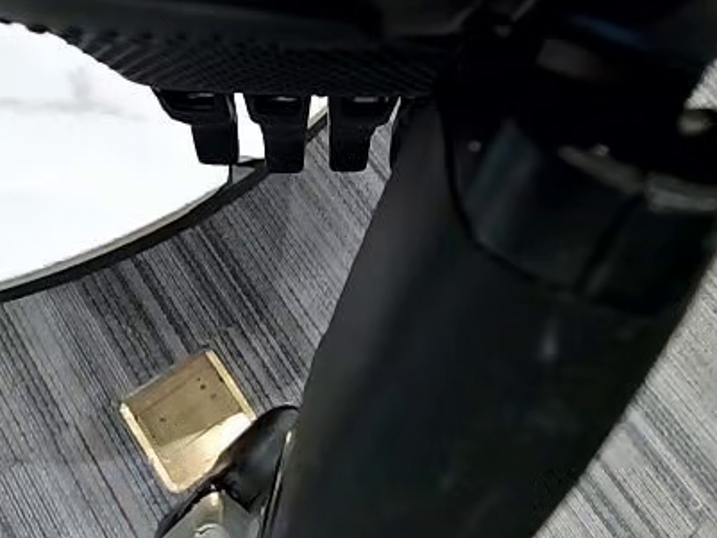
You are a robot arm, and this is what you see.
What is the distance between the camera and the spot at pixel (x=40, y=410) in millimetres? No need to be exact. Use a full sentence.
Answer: The range from the camera to the spot at pixel (x=40, y=410) is 636 mm.
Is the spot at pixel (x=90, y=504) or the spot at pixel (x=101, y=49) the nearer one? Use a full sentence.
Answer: Between the spot at pixel (x=90, y=504) and the spot at pixel (x=101, y=49), the one closer to the camera is the spot at pixel (x=101, y=49).
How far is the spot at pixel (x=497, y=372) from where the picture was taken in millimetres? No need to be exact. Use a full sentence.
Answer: Relative to the camera, the spot at pixel (x=497, y=372) sits at a depth of 53 mm.
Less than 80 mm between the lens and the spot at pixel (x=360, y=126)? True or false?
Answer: false
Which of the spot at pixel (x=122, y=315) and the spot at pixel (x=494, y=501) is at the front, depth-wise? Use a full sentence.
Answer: Measured from the camera, the closer of the spot at pixel (x=122, y=315) and the spot at pixel (x=494, y=501) is the spot at pixel (x=494, y=501).
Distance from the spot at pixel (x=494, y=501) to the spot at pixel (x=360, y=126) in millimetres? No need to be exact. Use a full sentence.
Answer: The straight-line distance between the spot at pixel (x=360, y=126) and the spot at pixel (x=494, y=501) is 99 mm.
